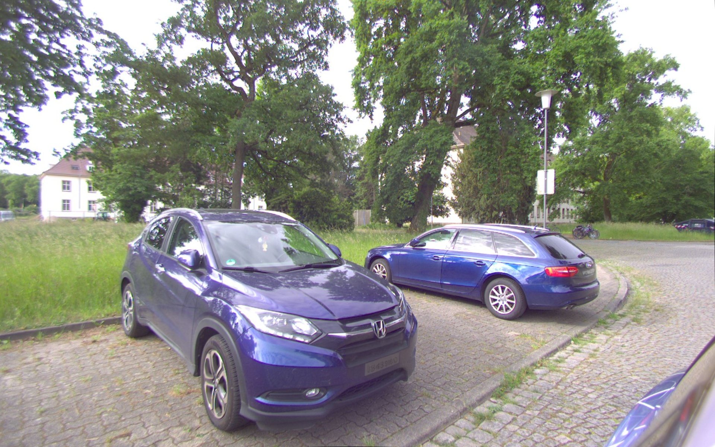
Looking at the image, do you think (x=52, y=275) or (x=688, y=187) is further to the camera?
(x=688, y=187)

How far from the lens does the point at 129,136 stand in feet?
131

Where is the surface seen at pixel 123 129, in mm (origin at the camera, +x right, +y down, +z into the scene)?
(-26460, -9981, 42575)

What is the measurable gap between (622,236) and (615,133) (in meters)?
20.5

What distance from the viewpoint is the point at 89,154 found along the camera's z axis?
41.7 metres

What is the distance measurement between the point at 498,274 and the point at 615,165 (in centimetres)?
5013

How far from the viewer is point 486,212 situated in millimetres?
41766

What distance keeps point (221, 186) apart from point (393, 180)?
27365mm

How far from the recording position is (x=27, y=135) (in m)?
21.2

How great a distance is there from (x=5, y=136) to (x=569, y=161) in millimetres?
58841

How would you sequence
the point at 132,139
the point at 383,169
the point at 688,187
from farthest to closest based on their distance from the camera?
1. the point at 688,187
2. the point at 132,139
3. the point at 383,169

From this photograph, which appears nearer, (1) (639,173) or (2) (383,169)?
(2) (383,169)

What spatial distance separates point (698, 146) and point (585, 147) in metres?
28.1

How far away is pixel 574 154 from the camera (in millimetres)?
47678

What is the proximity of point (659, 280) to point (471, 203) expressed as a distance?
32.9m

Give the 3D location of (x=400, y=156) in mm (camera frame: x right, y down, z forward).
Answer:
(2895, -3684, 22484)

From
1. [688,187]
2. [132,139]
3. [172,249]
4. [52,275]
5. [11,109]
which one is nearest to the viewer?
[172,249]

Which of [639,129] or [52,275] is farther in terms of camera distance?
[639,129]

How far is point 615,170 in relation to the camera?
48.6m

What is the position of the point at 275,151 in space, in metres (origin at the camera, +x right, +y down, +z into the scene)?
(-5.53, -4.71, 26.59)

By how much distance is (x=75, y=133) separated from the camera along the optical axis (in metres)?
42.1

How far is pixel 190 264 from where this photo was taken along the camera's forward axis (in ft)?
10.4

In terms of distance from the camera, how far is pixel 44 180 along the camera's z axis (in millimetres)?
75191
